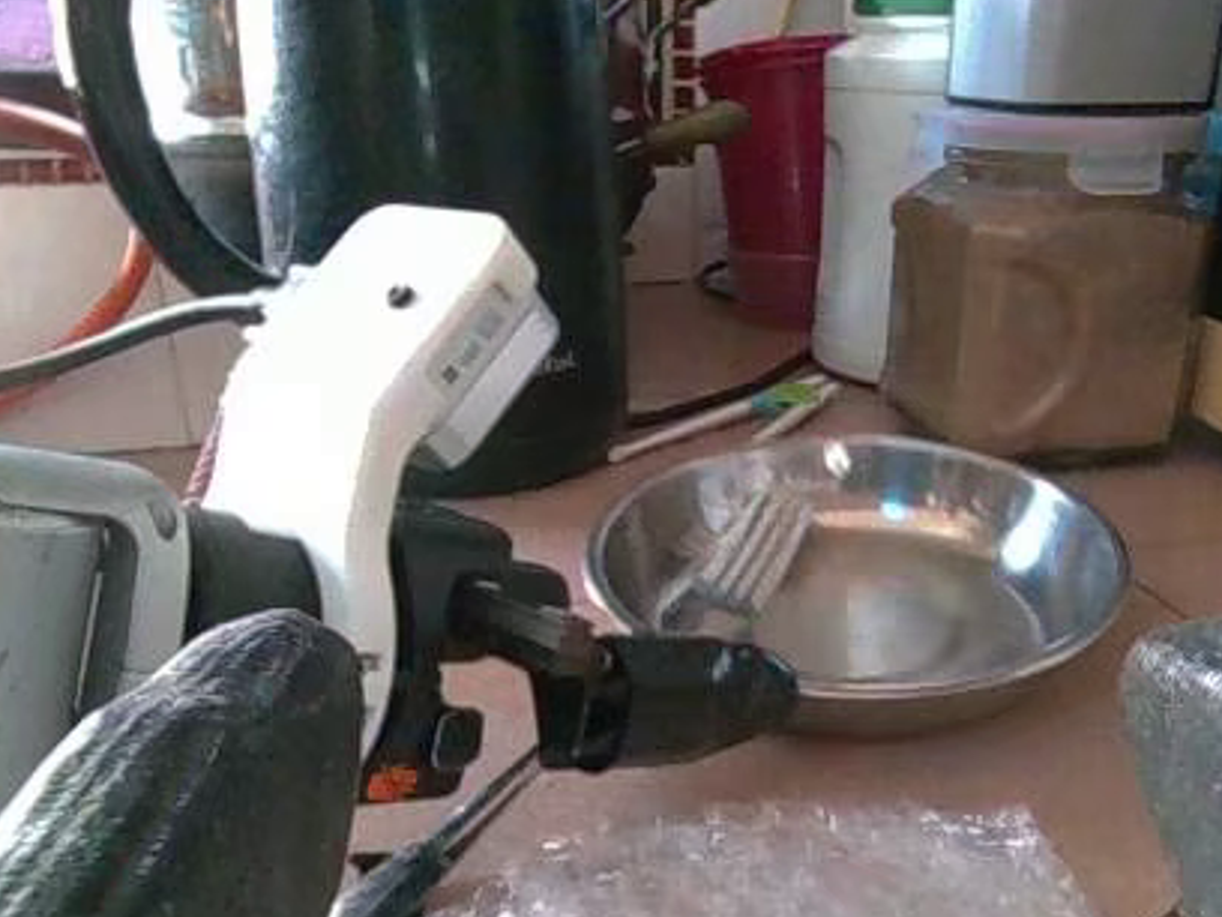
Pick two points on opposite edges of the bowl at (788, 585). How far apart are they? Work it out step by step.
Real size ≈ 15.6 cm
Edge pixels: (591, 585), (1127, 585)
Apparent size = 1127 − 591 = 536 px
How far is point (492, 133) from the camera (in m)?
0.47
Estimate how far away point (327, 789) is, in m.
0.09
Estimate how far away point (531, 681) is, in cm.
25.6
